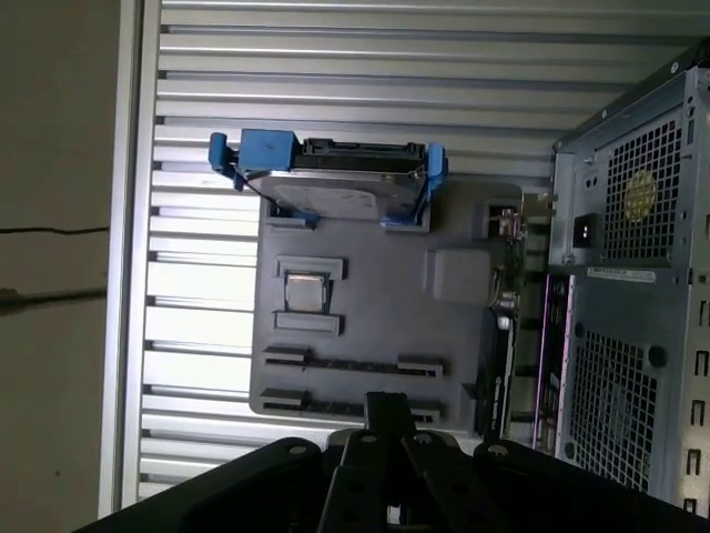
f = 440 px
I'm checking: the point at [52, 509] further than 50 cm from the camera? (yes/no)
Yes.
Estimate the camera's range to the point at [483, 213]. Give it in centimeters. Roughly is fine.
32 cm.
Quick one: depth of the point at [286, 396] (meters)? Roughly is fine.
0.35 m.
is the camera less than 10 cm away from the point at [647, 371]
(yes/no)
No.
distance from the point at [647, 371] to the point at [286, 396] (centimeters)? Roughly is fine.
25 cm.
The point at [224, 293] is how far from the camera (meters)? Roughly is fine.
0.38 m.
